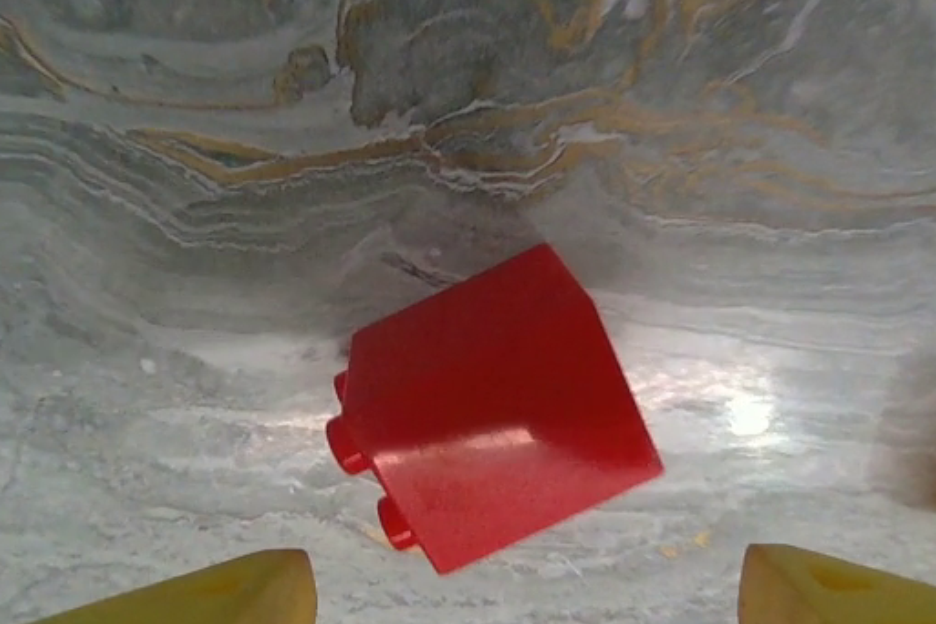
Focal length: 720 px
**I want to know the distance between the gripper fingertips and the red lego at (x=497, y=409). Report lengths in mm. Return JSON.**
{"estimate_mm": 24}

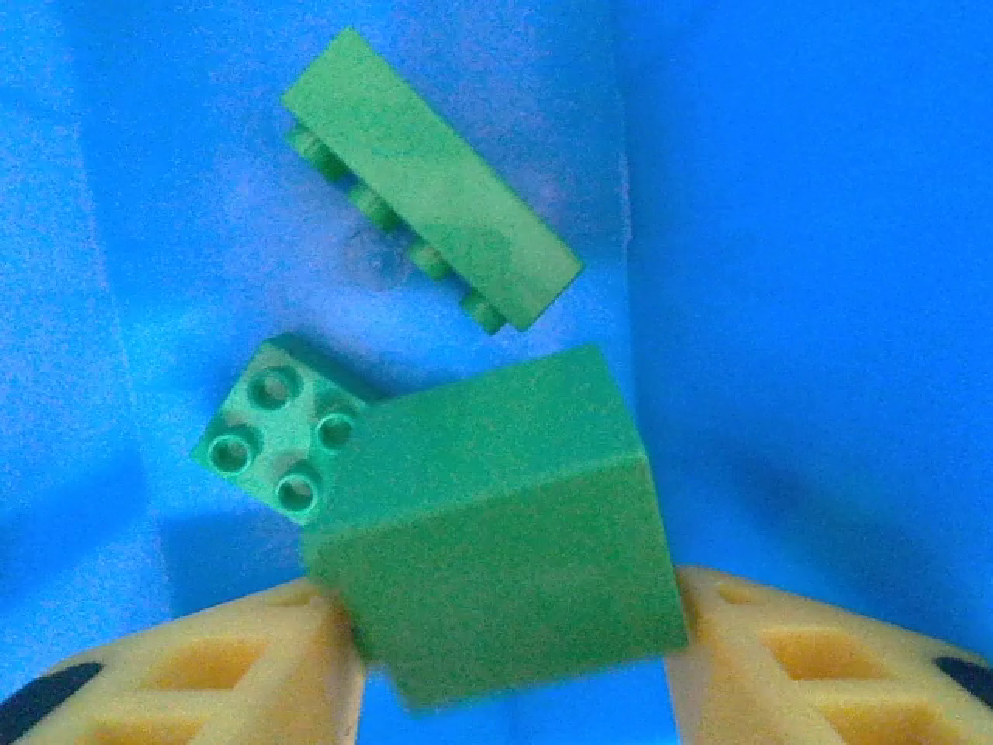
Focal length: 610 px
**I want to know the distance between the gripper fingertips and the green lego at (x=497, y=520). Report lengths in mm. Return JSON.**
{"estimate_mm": 27}

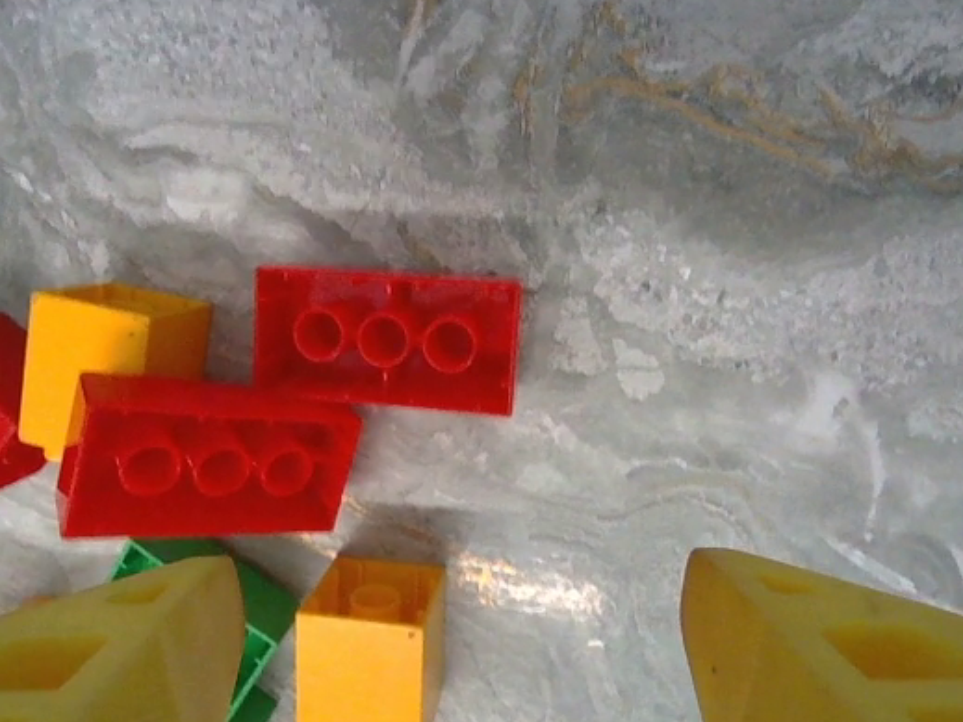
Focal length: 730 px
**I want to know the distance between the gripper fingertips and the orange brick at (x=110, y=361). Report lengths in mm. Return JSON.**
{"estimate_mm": 118}

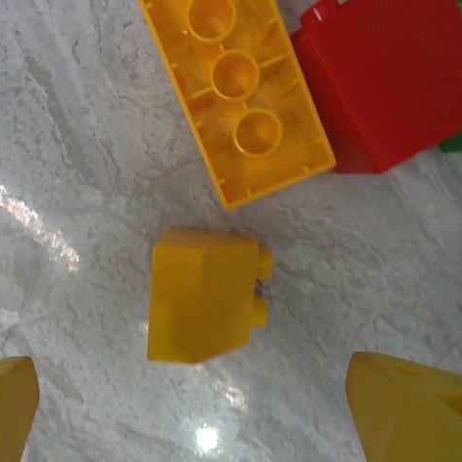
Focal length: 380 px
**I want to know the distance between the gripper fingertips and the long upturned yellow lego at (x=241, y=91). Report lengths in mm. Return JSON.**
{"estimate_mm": 77}

